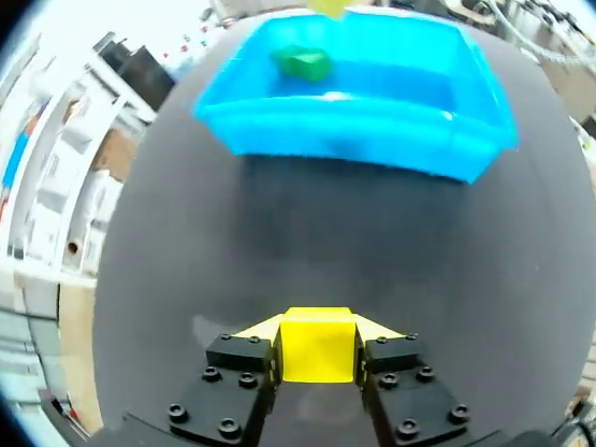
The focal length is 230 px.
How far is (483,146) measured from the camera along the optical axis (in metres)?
0.102

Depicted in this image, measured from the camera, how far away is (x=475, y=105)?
4.97 inches

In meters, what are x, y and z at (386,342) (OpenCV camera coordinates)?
(0.033, 0.046, 0.074)

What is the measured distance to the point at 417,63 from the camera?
0.610 feet

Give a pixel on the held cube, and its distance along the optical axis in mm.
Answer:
(317, 344), 91 mm

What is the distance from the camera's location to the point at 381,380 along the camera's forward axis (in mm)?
56

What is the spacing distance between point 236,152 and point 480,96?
0.729 feet

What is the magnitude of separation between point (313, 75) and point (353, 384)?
0.939ft

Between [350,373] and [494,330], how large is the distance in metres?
0.136

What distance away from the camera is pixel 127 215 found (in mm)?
242

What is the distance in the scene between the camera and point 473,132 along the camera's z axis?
3.77 inches

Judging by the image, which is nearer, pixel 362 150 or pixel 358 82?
pixel 362 150

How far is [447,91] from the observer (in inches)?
6.98

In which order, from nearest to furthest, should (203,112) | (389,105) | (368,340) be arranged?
1. (368,340)
2. (389,105)
3. (203,112)

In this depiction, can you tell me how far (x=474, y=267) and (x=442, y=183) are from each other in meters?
0.075

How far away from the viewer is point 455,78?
0.535 feet

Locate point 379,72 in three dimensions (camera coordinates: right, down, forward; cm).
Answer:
(8.9, -17.6, 20.7)
